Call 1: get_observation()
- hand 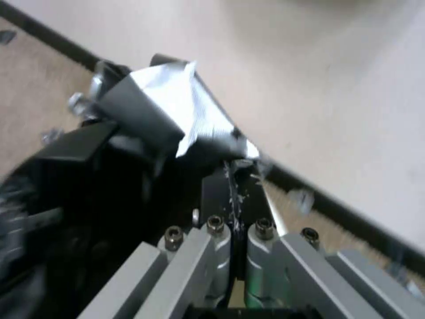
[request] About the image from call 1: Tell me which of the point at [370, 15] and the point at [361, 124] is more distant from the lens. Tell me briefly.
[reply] The farther one is the point at [361, 124].
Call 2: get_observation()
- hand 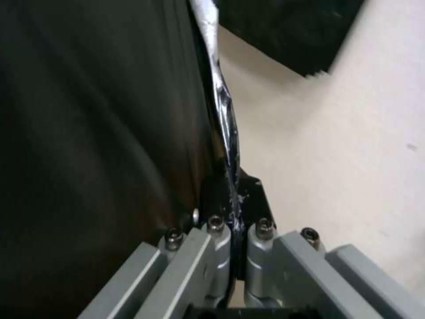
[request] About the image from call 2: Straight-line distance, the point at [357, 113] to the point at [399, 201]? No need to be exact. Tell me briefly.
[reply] About 0.15 meters apart.
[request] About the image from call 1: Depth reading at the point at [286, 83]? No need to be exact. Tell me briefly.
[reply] Approximately 0.40 meters.
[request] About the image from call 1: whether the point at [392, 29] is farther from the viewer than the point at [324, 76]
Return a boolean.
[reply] False
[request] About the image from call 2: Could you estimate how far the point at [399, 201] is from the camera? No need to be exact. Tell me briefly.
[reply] 0.37 meters from the camera.
